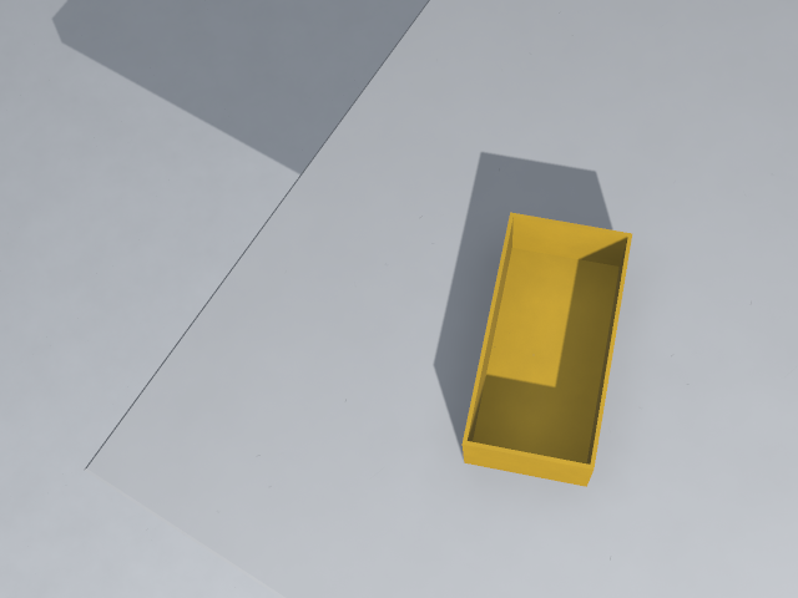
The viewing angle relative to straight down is 21°.
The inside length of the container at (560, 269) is 16.5 centimeters.
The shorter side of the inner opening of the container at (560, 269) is 8.2 centimeters.
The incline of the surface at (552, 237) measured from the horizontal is 90°.
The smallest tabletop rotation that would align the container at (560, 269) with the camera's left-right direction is 77°.
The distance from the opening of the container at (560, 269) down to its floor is 5.5 centimeters.
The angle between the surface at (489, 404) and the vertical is 90°.
